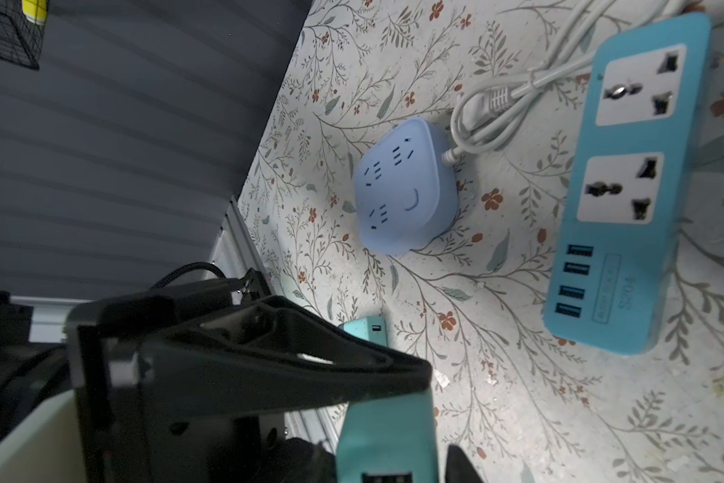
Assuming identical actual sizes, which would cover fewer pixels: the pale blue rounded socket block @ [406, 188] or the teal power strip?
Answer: The pale blue rounded socket block.
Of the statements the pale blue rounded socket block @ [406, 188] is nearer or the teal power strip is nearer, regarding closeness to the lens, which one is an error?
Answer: The pale blue rounded socket block is nearer.
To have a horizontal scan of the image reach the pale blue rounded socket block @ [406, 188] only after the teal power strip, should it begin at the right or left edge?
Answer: Right.
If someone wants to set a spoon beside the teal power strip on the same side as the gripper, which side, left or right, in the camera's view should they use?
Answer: Left.
